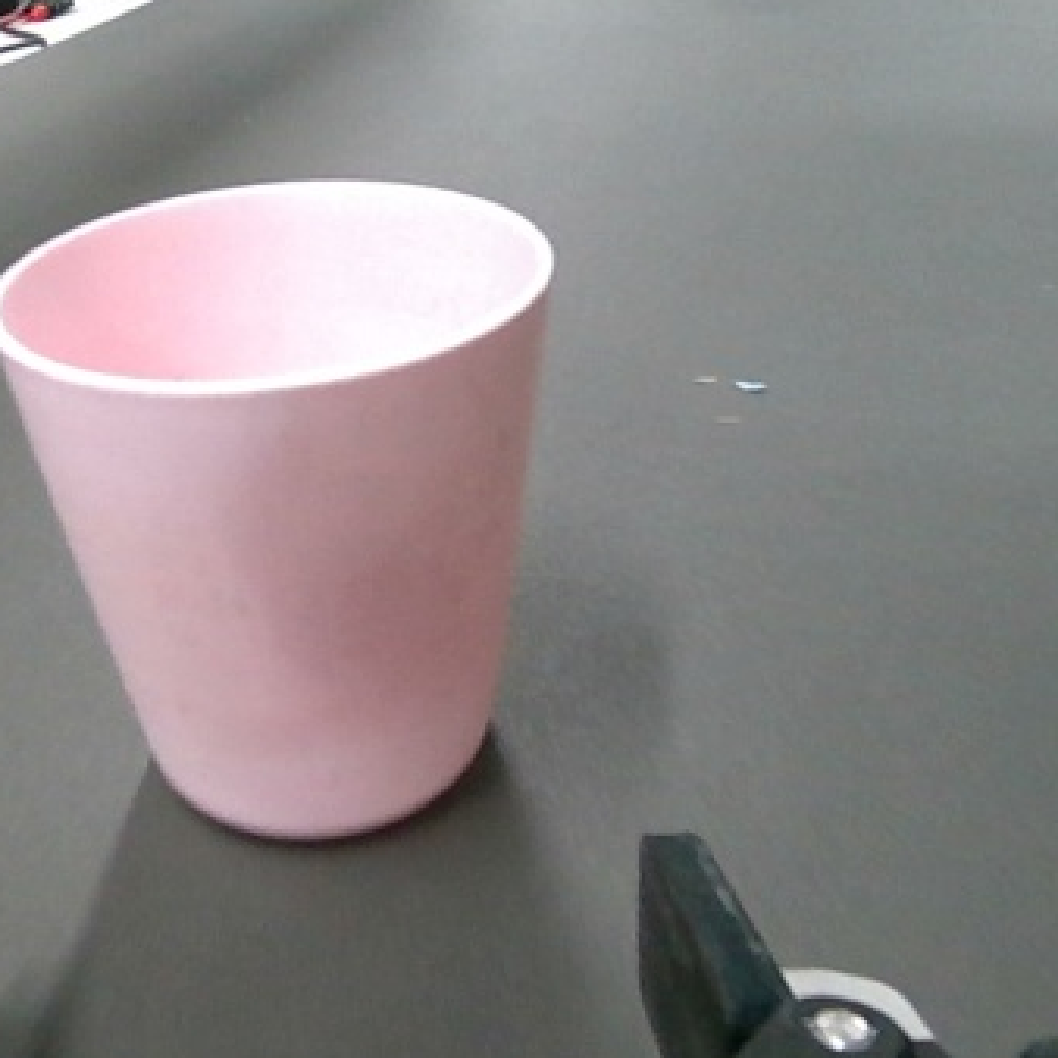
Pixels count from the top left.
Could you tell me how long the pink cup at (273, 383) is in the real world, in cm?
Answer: 9.7
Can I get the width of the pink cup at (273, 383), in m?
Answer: 0.064
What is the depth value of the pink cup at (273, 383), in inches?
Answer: 5.2
